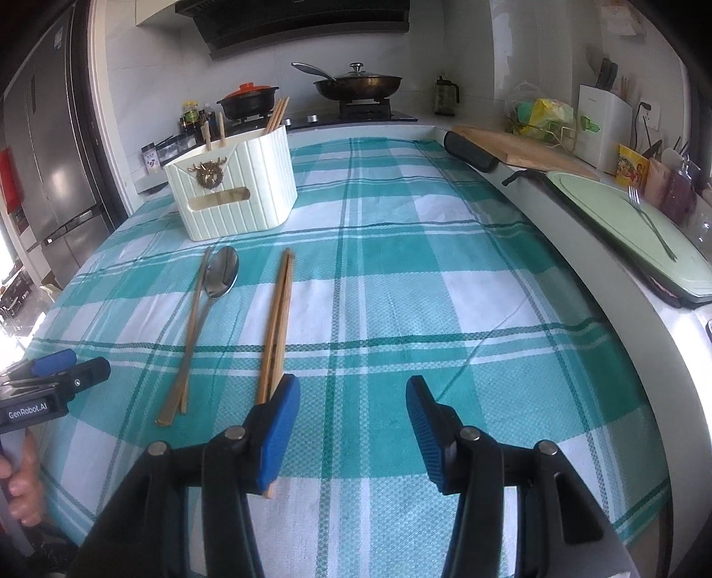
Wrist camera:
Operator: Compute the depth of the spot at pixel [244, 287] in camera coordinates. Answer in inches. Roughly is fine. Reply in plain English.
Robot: It's 10 inches away.
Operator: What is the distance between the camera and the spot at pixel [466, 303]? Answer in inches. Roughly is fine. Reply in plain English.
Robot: Looks like 9 inches.
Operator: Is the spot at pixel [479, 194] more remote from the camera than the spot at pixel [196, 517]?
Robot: Yep
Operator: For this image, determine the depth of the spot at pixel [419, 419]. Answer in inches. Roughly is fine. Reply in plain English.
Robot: Roughly 4 inches.
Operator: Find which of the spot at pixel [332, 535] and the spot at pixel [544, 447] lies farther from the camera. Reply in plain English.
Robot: I think the spot at pixel [332, 535].
